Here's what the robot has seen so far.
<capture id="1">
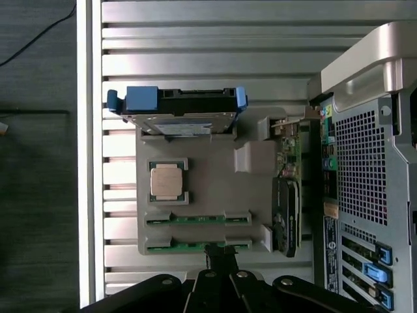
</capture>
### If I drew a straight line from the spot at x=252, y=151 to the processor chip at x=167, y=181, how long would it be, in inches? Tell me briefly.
Around 6.2 inches, point to point.

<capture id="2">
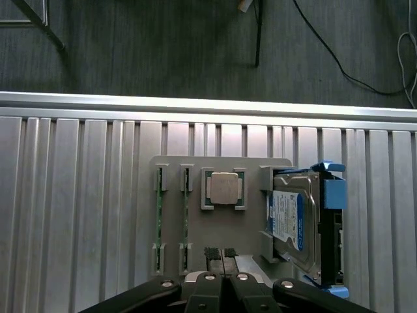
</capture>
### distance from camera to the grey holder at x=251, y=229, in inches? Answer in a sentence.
The grey holder at x=251, y=229 sits about 14.6 inches away.

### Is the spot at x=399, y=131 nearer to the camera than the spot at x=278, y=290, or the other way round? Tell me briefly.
Looks like the spot at x=278, y=290.

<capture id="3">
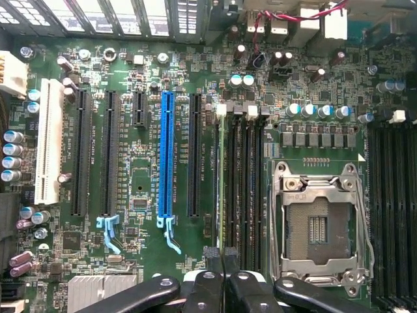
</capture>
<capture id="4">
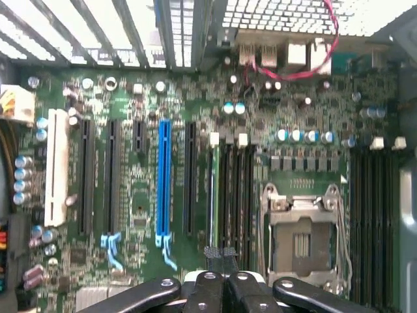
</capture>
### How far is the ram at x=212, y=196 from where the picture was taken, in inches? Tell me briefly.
About 8.1 inches.

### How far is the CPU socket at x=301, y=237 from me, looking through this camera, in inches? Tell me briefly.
Approximately 8.5 inches.

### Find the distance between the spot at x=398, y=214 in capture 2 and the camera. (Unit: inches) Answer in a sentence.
That's 15.8 inches.

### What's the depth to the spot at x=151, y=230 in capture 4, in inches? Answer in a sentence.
I'd estimate 8.2 inches.

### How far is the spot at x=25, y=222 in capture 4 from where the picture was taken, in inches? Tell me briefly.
Approximately 7.5 inches.

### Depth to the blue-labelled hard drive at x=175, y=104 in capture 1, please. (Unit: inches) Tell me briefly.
Close to 8.7 inches.

